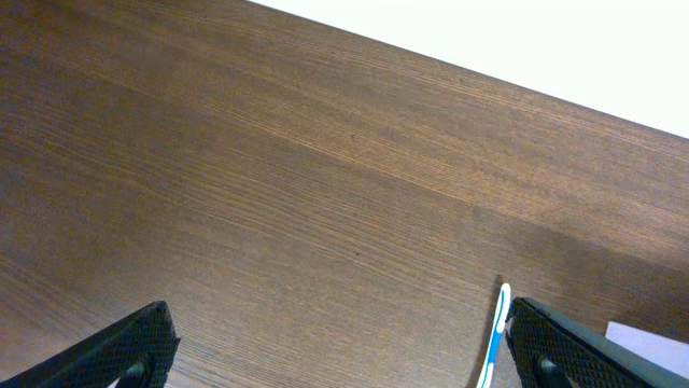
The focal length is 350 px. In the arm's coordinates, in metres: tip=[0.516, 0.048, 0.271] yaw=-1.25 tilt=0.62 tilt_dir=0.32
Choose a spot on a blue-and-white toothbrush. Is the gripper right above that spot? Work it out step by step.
Blue-and-white toothbrush: at (506, 298)
Spot straight below the gripper: (343, 269)
Gap right in the picture ≈ 0.171 m
Gap up in the picture ≈ -0.028 m
Picture right, in the arm's axes = (cos(yaw), sin(yaw)) = (cos(-1.25), sin(-1.25)) = (0.315, -0.949)
Picture up, in the arm's axes = (-sin(yaw), cos(yaw)) = (0.949, 0.315)
Move = gap right × picture right + gap up × picture up = 0.171 × (0.315, -0.949) + (-0.028) × (0.949, 0.315) = (0.027, -0.171) m
Target = tip + move = (0.516, 0.048) + (0.027, -0.171) = (0.543, -0.123) m
Length of the move = √(0.027² + (-0.171)²) = 0.173 m
Lined up (within 0.02 m)? 0.173 ≥ 0.02, so no
